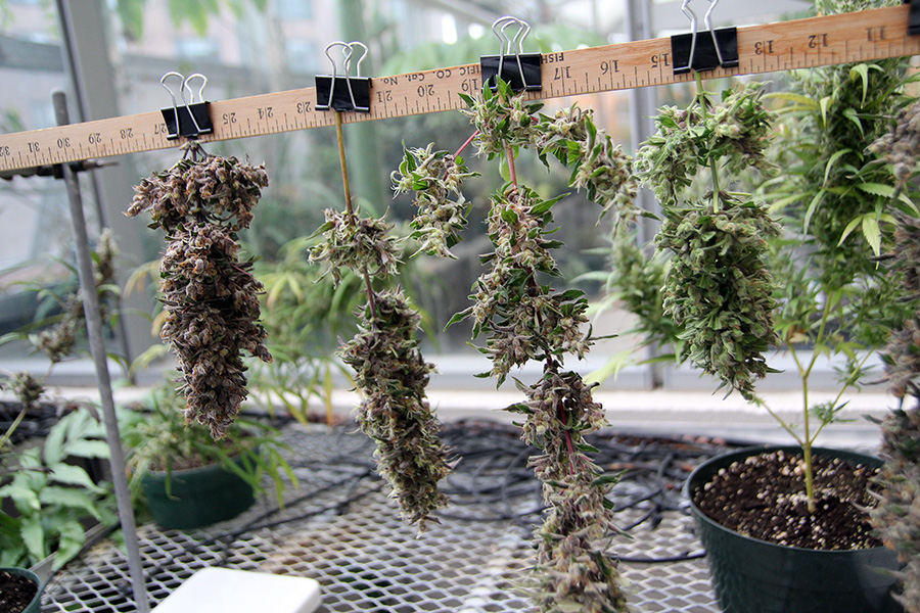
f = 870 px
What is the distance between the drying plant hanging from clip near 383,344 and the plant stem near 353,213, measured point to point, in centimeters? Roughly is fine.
About 9 centimeters

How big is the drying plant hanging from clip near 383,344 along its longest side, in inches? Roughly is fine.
About 13 inches

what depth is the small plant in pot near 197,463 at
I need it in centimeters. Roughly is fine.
About 97 centimeters

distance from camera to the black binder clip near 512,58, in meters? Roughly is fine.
About 0.56 meters

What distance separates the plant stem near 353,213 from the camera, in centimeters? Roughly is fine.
About 59 centimeters

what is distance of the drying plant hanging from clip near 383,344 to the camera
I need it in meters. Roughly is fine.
About 0.59 meters

